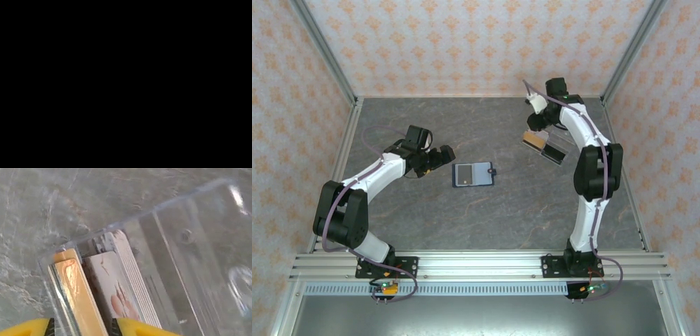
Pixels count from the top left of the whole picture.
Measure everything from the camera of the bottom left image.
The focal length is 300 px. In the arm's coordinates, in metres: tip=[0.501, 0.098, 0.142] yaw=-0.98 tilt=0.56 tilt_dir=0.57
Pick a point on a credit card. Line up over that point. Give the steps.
Credit card: pixel (81, 302)
Going straight down, the gripper lands at: (81, 296)
Error right in the picture ≈ 0.000 m
Error up in the picture ≈ -0.006 m
Picture right, in the arm's axes = (cos(yaw), sin(yaw)) = (cos(-0.98), sin(-0.98)) = (0.557, -0.830)
Picture up, in the arm's axes = (-sin(yaw), cos(yaw)) = (0.830, 0.557)
Move = error right · picture right + error up · picture up = 0.000 · (0.557, -0.830) + (-0.006) · (0.830, 0.557) = (-0.005, -0.003) m
New position = tip + move = (0.501, 0.098) + (-0.005, -0.003) = (0.496, 0.095) m
Distance to move = √((-0.005)² + (-0.003)²) = 0.006 m
Lined up to begin with (within 0.02 m)? 0.006 < 0.02, so yes
